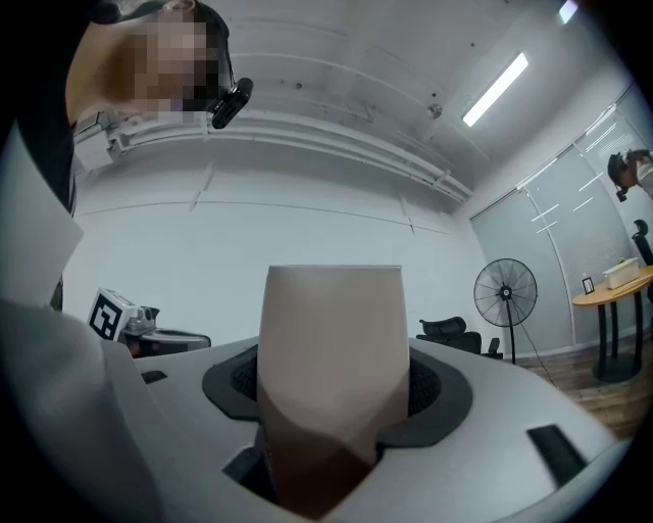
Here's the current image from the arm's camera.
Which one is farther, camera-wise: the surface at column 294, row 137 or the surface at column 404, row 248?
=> surface at column 404, row 248
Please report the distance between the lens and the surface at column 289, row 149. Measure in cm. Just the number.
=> 180
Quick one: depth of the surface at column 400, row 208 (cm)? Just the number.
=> 202
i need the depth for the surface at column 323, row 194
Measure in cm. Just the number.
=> 166
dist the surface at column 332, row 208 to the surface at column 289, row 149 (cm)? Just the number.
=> 114
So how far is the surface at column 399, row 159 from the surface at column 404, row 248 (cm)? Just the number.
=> 112
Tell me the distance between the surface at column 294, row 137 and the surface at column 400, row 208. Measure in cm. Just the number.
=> 163
